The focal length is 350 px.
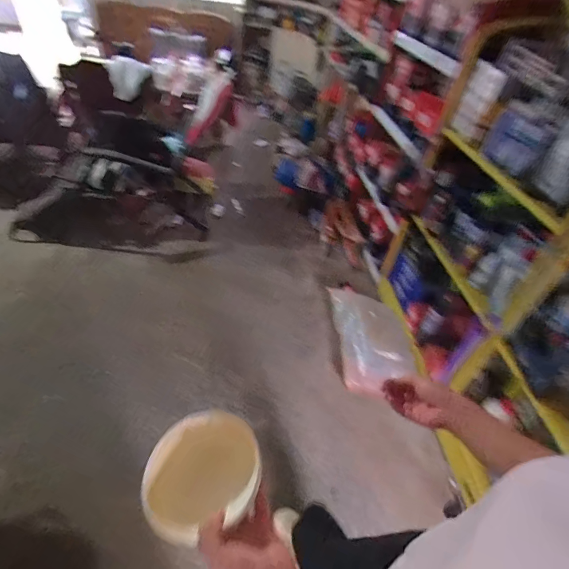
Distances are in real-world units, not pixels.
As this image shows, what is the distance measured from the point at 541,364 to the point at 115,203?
2.09 m

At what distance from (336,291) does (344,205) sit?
2.429ft

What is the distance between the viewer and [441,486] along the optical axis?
4.230ft

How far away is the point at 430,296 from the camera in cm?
163.2

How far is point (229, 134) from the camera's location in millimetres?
2336

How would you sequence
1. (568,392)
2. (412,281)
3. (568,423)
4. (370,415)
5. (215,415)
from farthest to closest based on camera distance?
(412,281)
(370,415)
(568,392)
(568,423)
(215,415)

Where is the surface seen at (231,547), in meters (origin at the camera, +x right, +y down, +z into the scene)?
(-0.055, 0.274, 0.368)

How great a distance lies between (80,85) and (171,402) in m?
1.89

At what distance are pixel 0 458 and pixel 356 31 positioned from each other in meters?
2.79

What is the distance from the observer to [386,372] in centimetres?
154.0

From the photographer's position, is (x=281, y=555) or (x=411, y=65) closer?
(x=281, y=555)

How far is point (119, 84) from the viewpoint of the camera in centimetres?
197.4

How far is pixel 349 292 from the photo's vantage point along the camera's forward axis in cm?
188.4

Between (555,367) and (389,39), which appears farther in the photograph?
(389,39)

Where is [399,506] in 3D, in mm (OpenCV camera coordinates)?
(404, 777, 1239)

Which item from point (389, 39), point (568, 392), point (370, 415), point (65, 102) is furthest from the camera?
point (65, 102)

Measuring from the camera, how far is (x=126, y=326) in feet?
5.63

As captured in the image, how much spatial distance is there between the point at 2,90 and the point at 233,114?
1.31 m

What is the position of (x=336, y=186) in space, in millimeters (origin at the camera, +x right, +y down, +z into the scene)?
(357, -679, 2440)

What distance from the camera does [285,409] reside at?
148.1 cm

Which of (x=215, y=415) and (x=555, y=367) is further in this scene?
(x=555, y=367)

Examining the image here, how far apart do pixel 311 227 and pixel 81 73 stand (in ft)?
5.10

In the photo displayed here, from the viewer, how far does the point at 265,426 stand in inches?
56.45
